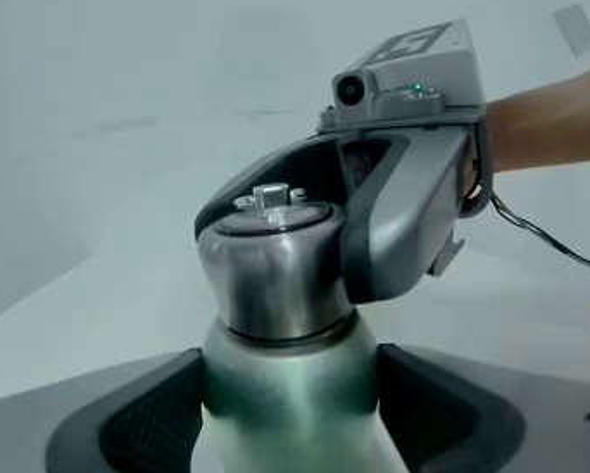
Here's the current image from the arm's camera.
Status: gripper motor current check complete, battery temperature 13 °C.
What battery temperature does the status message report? The battery temperature is 13 °C.
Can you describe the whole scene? A green and white bottle with a silver metal cap stands between two dark-padded gripper fingers at the bottom of the view. A second grey gripper, with a small camera and a green light on top, reaches in from the right and grasps the cap, with a person's arm behind it. The surroundings are plain and whitish.
How far from the camera would you say the spot at (347, 233) is (m)? Round it. The camera is separated from the spot at (347, 233) by 0.07 meters.
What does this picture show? A hand-held gripper is closed around the metal cap of a pale green bottle, while another gripper's fingers hold the bottle's body.
Which is nearest the camera out of the bottle at (285, 434) and the spot at (152, 68)? Looking at the bottle at (285, 434) and the spot at (152, 68), what sits nearer the lens is the bottle at (285, 434).
